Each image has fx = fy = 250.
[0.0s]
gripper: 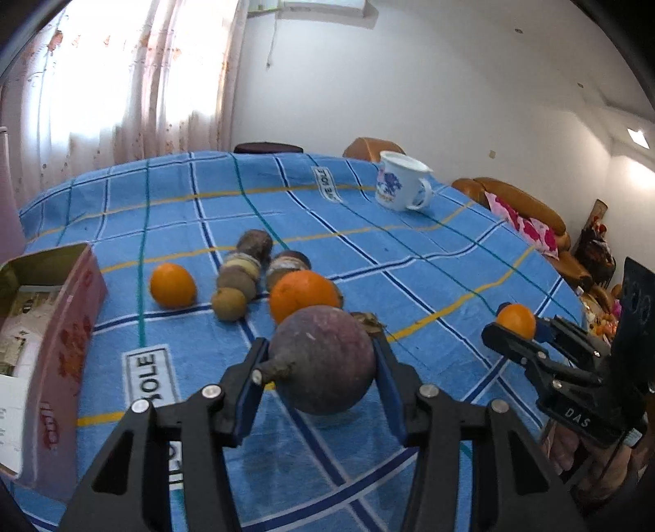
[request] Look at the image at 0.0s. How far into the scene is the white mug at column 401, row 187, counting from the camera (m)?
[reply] ~0.413 meters
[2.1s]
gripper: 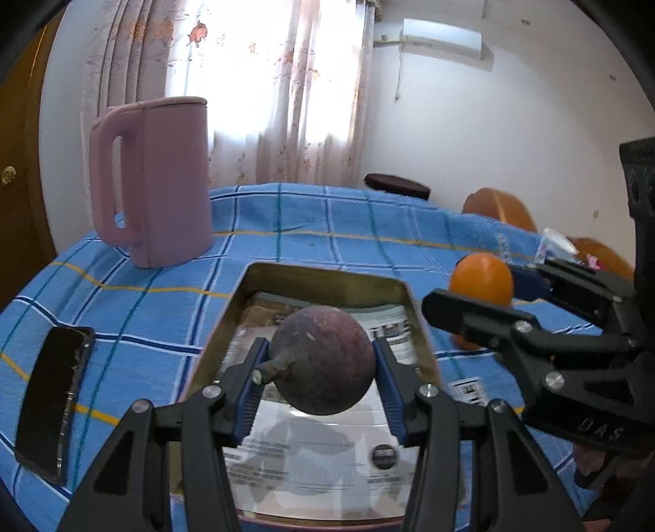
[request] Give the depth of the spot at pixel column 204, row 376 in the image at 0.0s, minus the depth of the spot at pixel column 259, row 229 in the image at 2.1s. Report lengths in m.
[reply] -0.250 meters
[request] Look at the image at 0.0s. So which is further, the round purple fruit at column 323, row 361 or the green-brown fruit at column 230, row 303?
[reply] the green-brown fruit
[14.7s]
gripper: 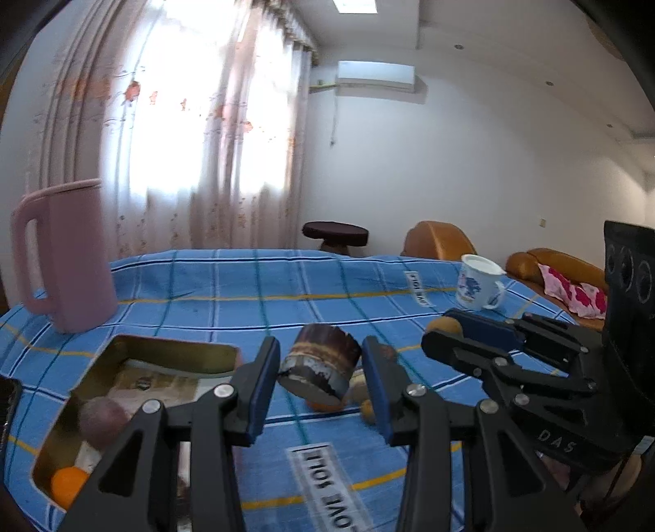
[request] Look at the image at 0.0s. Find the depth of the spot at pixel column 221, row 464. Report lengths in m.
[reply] ~0.050 meters
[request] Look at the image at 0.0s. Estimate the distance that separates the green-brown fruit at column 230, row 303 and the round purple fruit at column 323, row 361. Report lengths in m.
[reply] ~0.100 meters
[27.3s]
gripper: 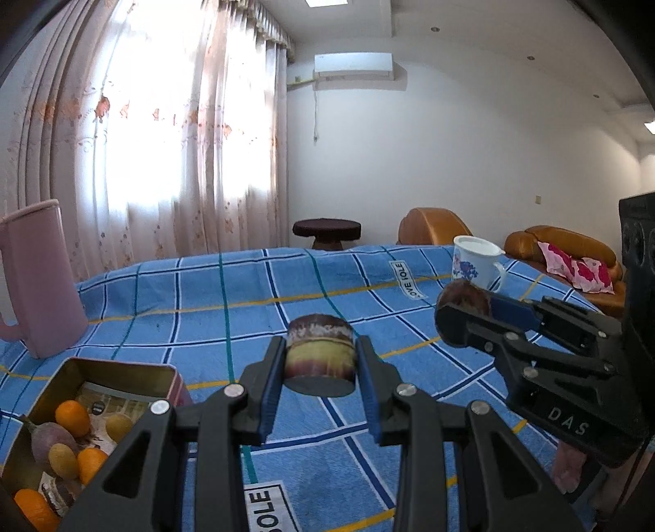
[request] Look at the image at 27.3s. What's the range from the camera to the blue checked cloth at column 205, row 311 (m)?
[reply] ~0.339 meters
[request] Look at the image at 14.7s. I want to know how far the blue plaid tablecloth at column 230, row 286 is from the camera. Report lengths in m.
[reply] ~0.403 meters
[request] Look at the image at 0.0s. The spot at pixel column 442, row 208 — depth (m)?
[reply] ~0.437 meters
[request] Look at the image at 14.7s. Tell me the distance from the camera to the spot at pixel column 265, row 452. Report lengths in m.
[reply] ~0.162 meters
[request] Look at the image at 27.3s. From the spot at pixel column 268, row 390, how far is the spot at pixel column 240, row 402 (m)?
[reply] ~0.011 meters
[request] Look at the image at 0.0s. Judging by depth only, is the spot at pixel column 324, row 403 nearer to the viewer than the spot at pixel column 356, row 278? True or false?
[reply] true
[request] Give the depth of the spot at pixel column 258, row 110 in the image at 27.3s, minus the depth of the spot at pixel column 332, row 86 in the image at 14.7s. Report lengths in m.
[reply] -0.393 meters
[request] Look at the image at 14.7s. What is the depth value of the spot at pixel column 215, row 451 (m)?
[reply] ~0.051 meters
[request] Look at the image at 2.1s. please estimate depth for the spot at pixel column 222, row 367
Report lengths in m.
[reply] ~0.172 meters
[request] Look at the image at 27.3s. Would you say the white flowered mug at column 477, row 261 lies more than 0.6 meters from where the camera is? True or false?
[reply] false
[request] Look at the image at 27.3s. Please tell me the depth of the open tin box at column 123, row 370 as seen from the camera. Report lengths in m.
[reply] ~0.163 meters
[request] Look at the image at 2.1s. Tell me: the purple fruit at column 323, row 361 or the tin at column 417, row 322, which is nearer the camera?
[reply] the purple fruit
